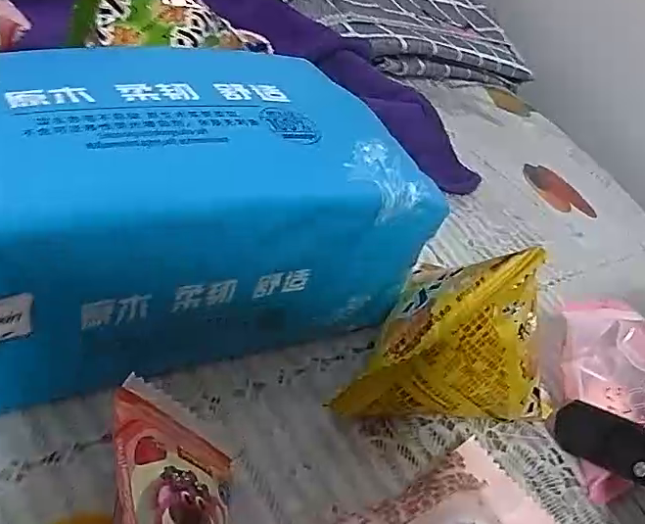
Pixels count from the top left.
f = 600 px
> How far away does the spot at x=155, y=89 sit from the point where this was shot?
Around 0.149 meters.
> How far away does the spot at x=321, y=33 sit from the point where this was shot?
Around 0.329 meters.
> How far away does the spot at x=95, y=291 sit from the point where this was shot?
Around 0.121 meters.
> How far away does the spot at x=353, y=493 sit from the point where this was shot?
Around 0.152 meters.
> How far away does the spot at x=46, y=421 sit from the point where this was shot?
Around 0.131 meters.
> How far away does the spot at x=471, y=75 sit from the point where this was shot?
Around 0.502 meters.
